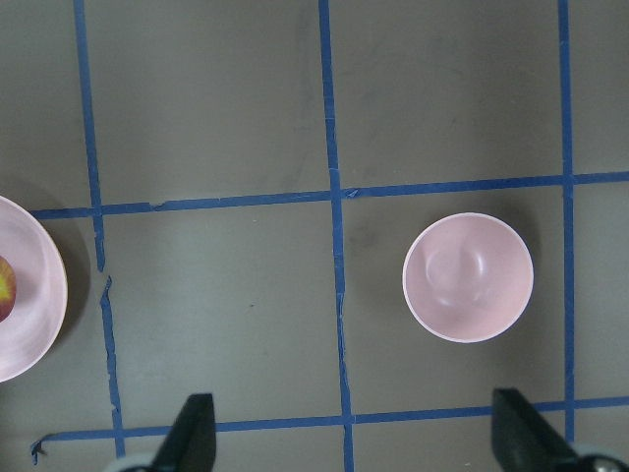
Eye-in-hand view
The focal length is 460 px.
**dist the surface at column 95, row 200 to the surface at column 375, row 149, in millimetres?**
Around 286 mm.

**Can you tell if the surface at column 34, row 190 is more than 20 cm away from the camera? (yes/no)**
yes

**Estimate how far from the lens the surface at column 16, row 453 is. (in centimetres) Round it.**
The camera is 48 cm from the surface at column 16, row 453.

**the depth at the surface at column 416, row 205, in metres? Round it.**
0.46 m from the camera.

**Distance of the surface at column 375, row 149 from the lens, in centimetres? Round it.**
About 46 cm from the camera.

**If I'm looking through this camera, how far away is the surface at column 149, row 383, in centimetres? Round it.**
I'd estimate 48 cm.

